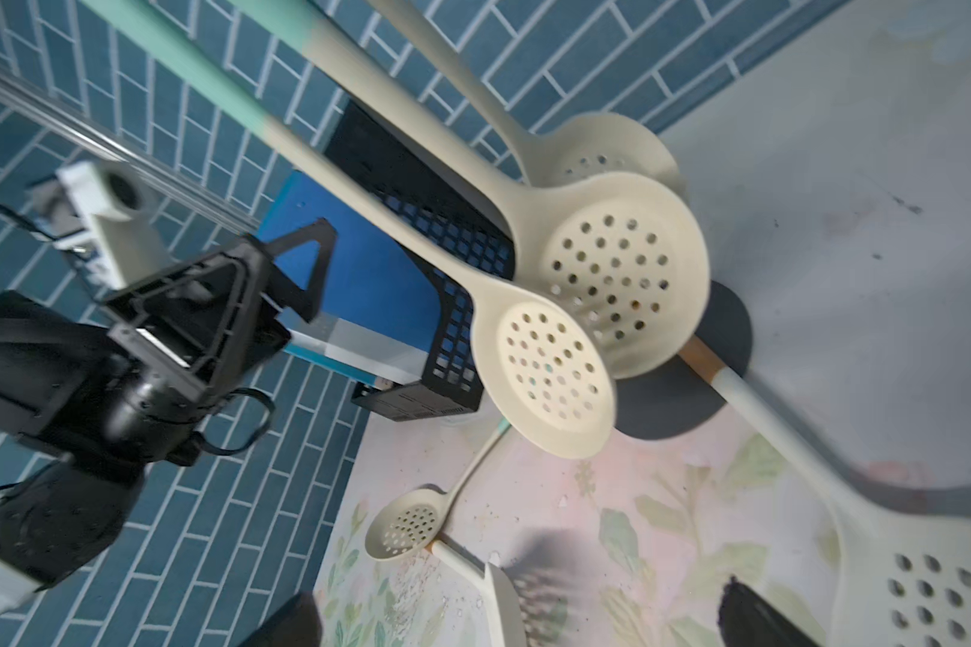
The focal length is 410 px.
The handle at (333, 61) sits 194 mm from the gripper's fingertips.
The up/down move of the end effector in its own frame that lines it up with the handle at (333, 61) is 120 mm up.
